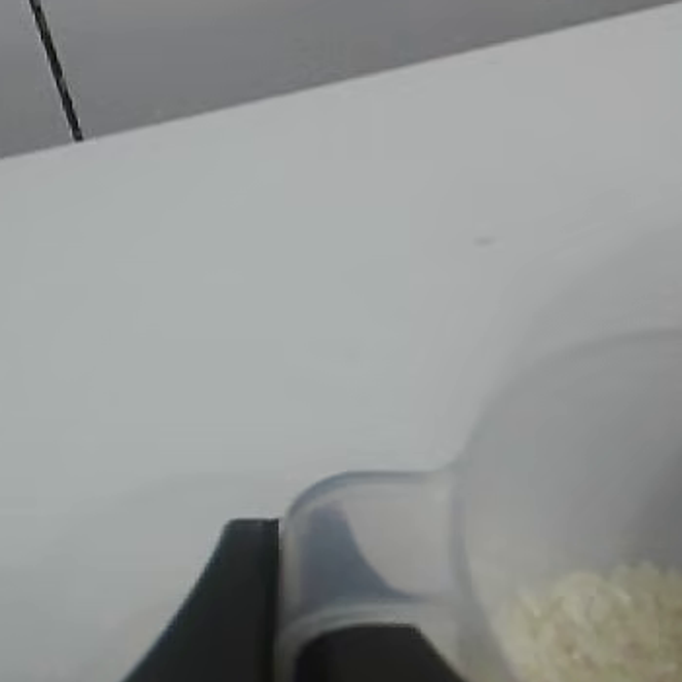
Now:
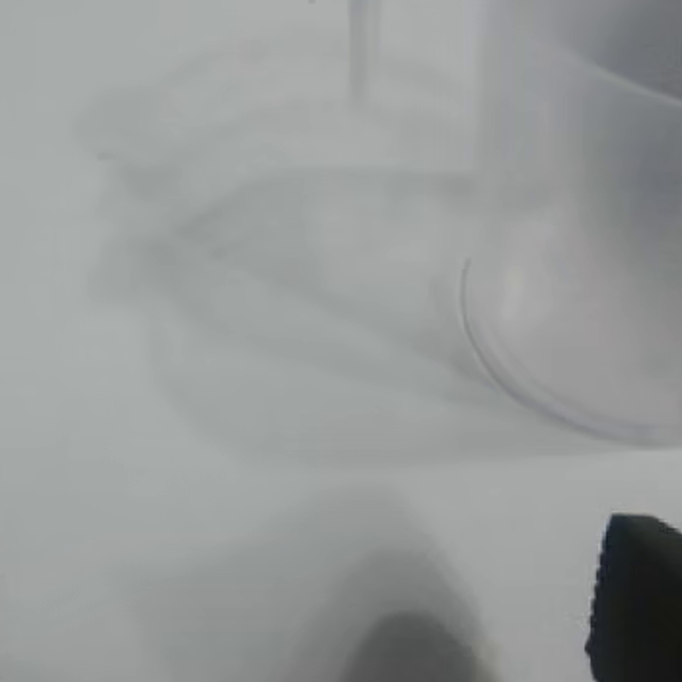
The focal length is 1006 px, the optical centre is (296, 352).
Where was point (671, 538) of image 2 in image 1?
on the gripper
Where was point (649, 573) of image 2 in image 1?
on the gripper
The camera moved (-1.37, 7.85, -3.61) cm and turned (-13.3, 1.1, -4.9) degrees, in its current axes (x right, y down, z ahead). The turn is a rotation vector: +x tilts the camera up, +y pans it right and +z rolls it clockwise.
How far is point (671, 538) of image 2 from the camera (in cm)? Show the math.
In image 1: it moves with the camera, so can't triangulate
Depth ≈ 11.2 cm
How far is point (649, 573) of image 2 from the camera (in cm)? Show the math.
In image 1: it moves with the camera, so can't triangulate
Depth ≈ 10.7 cm
